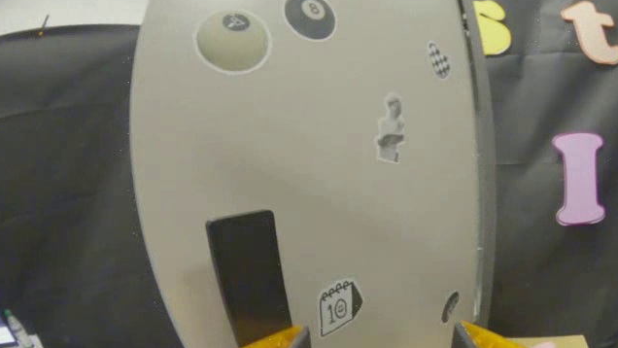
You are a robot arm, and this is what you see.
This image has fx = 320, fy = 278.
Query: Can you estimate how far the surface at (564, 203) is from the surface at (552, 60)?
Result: 513 millimeters.
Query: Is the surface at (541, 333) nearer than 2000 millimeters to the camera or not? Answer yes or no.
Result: Yes.
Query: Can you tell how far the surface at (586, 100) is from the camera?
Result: 652 millimeters.
